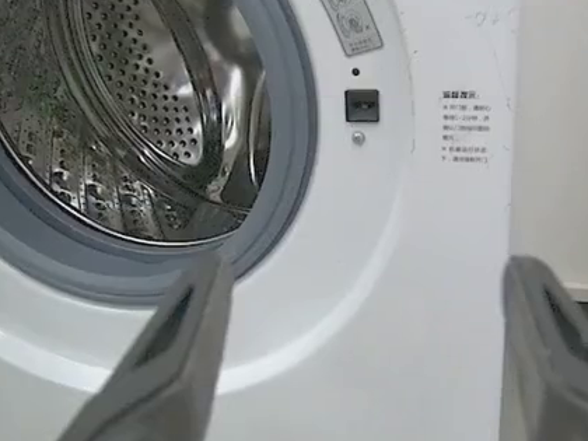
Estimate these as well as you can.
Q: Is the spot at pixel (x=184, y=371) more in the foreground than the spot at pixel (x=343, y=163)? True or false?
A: true
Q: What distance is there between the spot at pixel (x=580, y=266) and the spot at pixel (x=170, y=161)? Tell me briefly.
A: Just about 59.6cm.
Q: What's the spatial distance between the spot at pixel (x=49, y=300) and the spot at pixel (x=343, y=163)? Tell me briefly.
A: 29.2cm or so.
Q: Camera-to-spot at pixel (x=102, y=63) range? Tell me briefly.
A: 92.5cm or so.
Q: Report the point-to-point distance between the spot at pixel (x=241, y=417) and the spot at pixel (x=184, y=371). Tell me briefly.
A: About 50.1cm.
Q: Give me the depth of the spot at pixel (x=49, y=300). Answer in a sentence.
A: Its depth is about 59.8cm.
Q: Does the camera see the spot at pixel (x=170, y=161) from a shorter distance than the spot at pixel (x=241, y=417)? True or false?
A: false
